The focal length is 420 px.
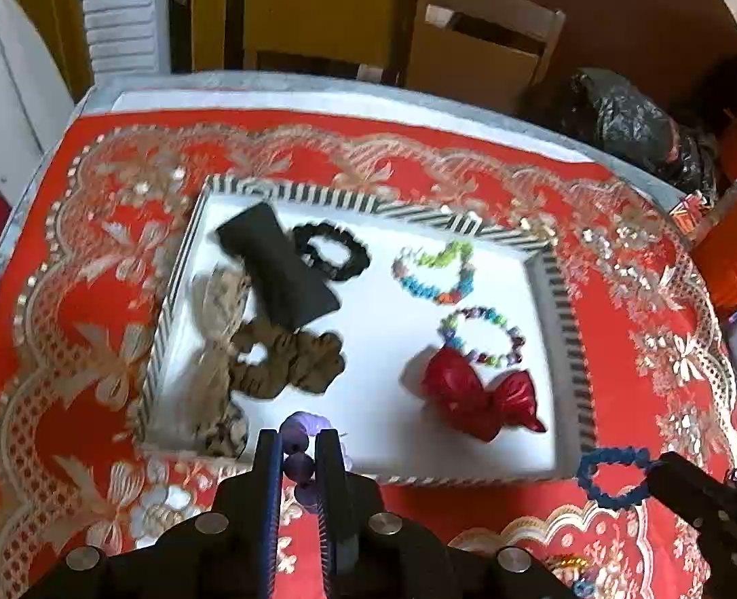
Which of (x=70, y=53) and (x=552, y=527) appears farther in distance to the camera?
(x=70, y=53)

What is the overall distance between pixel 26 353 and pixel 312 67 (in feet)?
3.105

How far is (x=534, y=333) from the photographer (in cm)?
37.0

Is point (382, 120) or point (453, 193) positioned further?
point (382, 120)

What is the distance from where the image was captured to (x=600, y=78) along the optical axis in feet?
2.442

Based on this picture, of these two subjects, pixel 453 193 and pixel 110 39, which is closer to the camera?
pixel 453 193

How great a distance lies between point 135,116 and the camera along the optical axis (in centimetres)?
40.4

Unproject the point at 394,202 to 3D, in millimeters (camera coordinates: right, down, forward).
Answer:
(24, -84, 358)

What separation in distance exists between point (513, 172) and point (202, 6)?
799 mm

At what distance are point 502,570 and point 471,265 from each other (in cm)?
34.1

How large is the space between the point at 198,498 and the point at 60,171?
1.172 feet

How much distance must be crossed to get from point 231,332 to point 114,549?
16.6 centimetres

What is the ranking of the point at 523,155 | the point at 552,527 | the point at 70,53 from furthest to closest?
the point at 70,53 > the point at 523,155 > the point at 552,527

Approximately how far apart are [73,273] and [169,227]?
0.093 m

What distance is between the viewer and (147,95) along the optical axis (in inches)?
17.04

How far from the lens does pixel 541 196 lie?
0.507 metres

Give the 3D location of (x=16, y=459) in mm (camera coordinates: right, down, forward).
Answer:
(-236, 106, 193)

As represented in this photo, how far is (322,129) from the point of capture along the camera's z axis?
457 millimetres

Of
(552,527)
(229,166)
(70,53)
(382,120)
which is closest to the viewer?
(552,527)

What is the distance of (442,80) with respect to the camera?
866 mm

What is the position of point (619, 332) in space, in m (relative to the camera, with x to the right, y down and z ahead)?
(0.291, 0.030, 0.416)

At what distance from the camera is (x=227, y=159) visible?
1.287ft

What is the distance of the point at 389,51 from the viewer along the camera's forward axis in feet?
2.812
